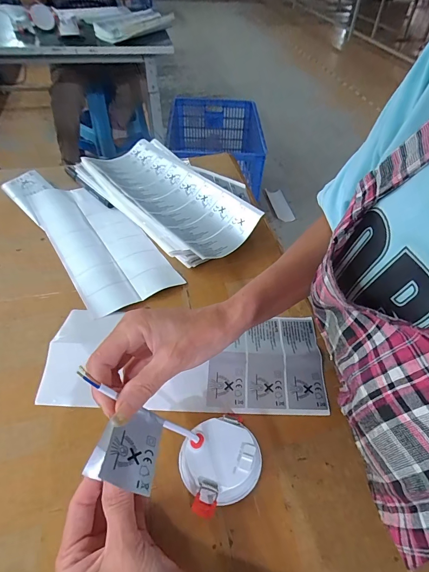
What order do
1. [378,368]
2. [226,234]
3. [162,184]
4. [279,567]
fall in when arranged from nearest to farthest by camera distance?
1. [378,368]
2. [279,567]
3. [226,234]
4. [162,184]

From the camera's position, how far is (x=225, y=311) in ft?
0.923

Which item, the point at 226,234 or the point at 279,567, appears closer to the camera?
the point at 279,567

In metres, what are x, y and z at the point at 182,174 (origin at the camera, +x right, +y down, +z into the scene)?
(-0.052, -0.183, 0.567)

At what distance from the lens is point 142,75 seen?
1.772 metres

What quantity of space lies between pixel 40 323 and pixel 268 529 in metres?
0.331

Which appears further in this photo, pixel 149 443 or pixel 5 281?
pixel 5 281

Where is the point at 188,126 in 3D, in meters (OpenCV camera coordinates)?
(-0.159, -1.007, 2.193)

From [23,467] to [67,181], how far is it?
1.609 feet

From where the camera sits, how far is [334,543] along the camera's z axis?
246 millimetres

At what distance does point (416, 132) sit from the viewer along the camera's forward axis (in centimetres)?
21.0

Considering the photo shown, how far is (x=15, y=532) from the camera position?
0.253 metres

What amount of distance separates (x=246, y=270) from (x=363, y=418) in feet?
0.972

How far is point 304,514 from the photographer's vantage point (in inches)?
10.22

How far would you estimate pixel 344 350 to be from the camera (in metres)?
0.243

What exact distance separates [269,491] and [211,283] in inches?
10.42

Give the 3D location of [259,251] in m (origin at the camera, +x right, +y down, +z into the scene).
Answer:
(0.069, -0.050, 0.495)

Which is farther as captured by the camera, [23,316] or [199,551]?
[23,316]

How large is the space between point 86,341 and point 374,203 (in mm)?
308

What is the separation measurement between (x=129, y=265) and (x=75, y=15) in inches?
60.82

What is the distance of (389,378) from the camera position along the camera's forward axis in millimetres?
189

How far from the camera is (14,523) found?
25.7cm

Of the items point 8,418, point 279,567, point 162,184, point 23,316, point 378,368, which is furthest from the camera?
point 162,184
